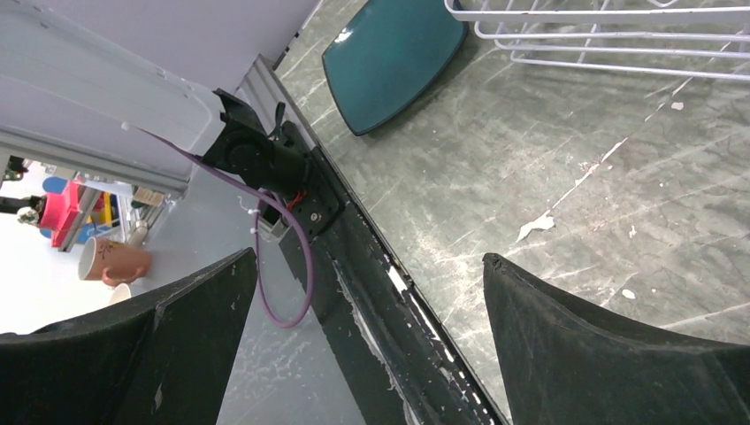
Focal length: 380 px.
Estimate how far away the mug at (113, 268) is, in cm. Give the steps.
Actual size ≈ 8.2 cm
Opposite edges: (110, 285), (120, 242)
Size in pixels = √((120 − 110)² + (285 − 242)²) = 44 px
Distance from the camera = focal length × actual size / size in pixels = 380 × 8.2 / 44 = 70.8 cm
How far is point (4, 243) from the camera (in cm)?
118.8
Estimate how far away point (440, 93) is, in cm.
41.9
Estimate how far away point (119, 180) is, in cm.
67.5
